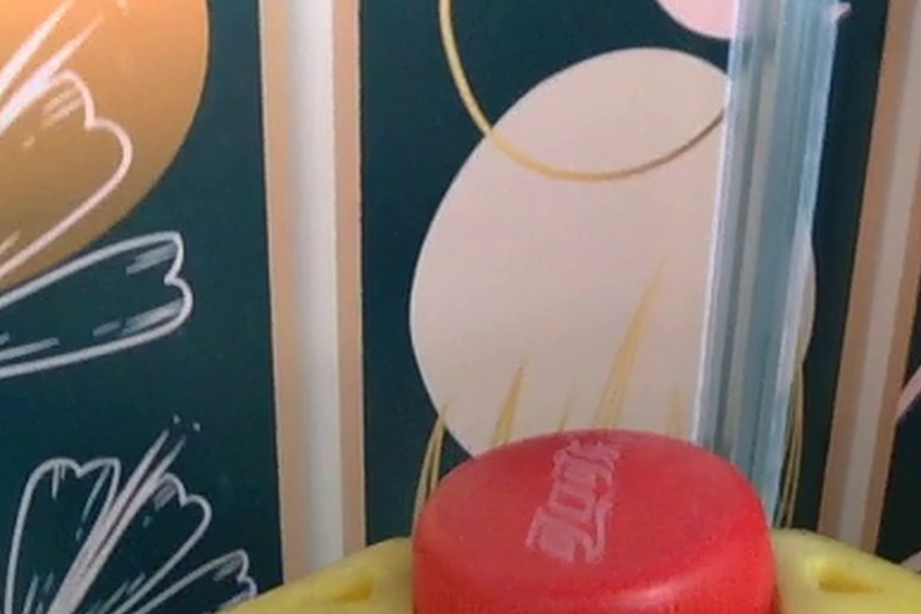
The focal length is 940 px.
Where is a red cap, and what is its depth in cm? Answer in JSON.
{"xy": [591, 562], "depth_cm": 8.1}
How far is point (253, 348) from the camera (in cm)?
43.3
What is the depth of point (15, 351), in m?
0.383
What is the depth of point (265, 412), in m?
0.445
